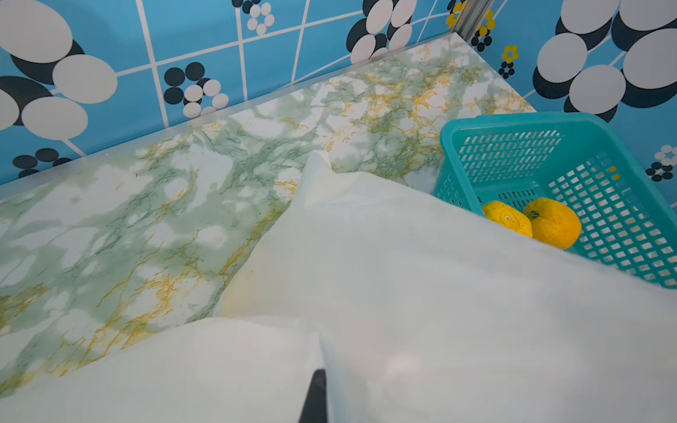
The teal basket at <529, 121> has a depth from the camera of 15.0 inches.
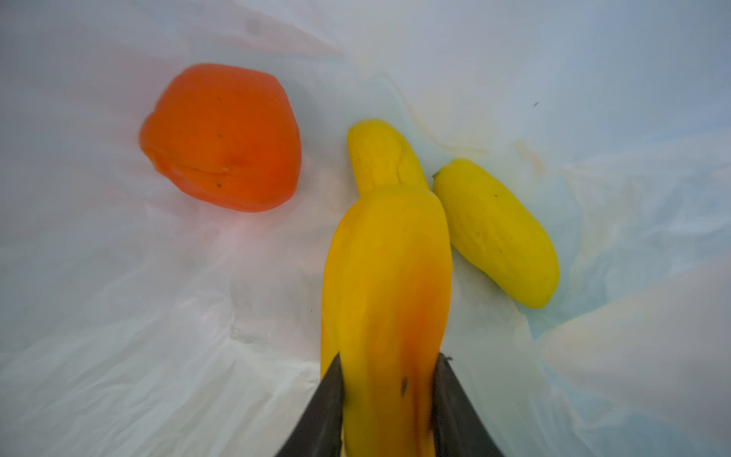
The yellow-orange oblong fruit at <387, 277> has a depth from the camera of 3.2 inches.
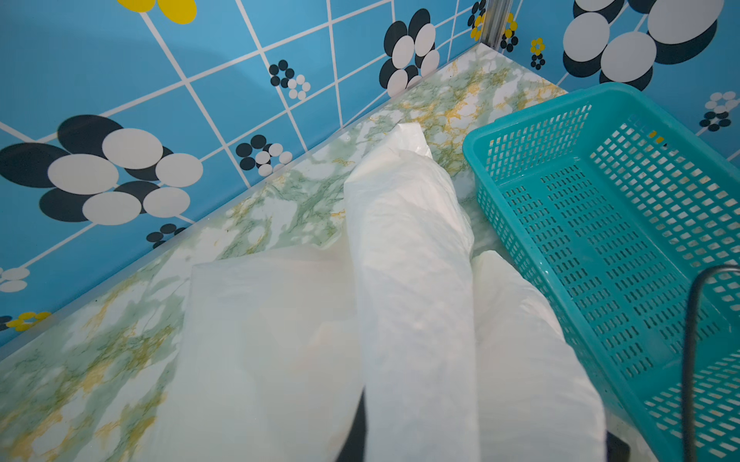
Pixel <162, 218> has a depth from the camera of 15.9 inches.
